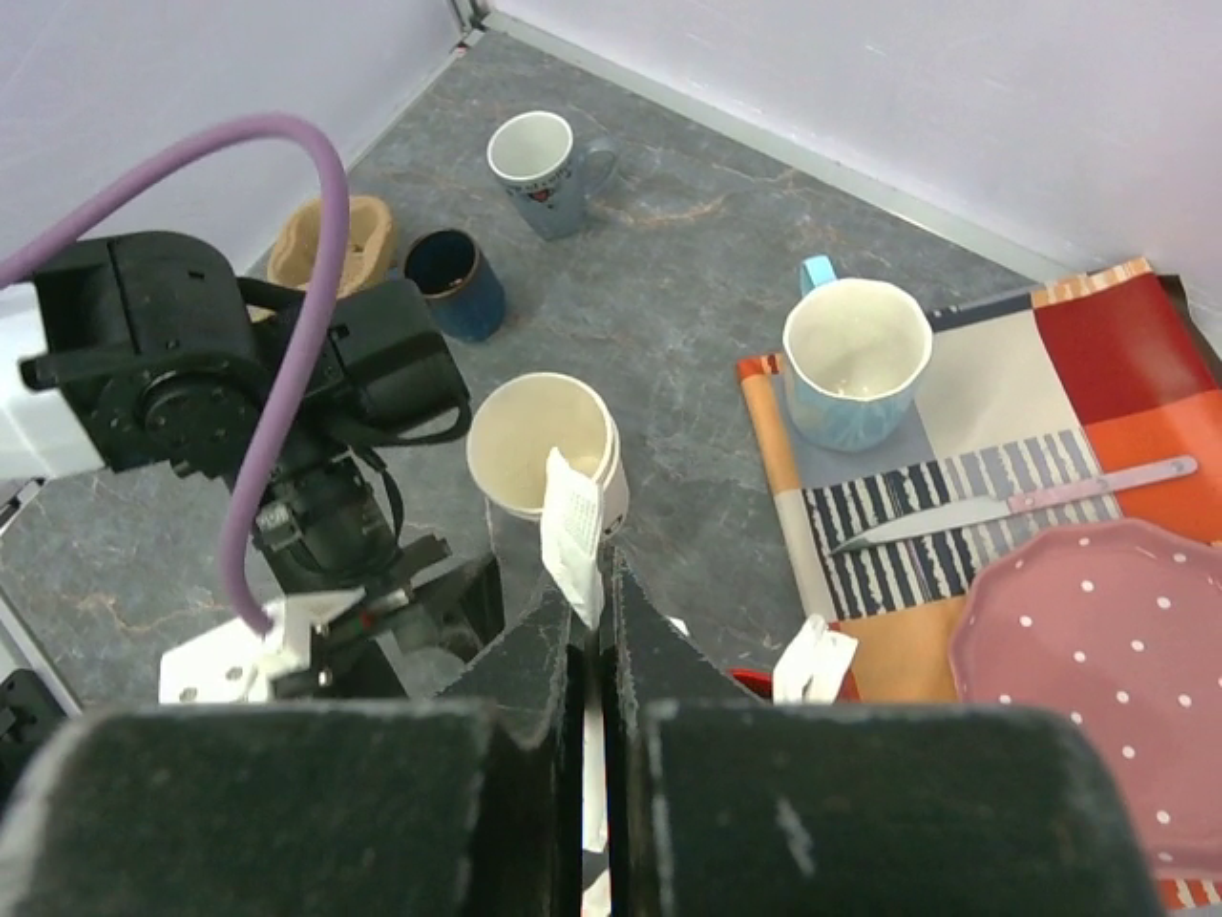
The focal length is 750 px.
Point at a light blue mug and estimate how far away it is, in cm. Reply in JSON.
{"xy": [860, 335], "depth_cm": 48.1}
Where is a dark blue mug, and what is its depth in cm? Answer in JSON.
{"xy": [447, 266], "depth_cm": 59.5}
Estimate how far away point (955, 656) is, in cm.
44.8
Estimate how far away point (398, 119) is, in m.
0.75
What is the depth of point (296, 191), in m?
0.80
